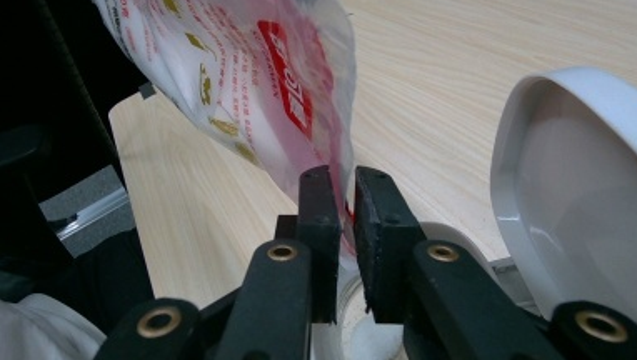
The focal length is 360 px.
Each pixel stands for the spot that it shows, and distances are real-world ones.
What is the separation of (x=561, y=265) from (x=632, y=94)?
0.064 m

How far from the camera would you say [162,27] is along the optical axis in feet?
0.518

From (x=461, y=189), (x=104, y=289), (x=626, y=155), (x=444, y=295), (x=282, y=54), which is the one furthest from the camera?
(x=104, y=289)

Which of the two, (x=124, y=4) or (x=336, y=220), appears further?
(x=124, y=4)

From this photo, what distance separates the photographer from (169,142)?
0.435 m

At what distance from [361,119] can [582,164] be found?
27.7cm

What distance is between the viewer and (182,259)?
31.2 centimetres

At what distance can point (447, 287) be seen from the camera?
0.062 meters

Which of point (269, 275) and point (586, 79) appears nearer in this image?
point (269, 275)

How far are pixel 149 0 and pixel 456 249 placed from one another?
0.521 ft

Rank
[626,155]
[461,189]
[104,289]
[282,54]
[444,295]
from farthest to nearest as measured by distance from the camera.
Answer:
[104,289] > [461,189] > [282,54] > [626,155] > [444,295]

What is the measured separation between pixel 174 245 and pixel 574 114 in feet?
1.018

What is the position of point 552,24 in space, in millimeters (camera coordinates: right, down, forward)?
(258, -172, 398)

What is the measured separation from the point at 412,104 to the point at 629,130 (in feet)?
0.993

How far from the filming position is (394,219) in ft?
0.262

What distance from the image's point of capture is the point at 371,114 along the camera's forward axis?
375 mm

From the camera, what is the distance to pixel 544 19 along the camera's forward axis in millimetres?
408

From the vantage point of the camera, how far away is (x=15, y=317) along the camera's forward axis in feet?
0.943

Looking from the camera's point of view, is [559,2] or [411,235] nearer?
[411,235]

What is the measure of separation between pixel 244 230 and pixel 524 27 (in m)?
0.378

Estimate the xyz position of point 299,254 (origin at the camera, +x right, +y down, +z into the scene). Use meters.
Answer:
(-0.004, 0.015, 0.072)

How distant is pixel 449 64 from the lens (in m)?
0.397

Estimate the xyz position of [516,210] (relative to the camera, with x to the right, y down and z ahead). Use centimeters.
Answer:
(7.5, 1.2, 14.0)
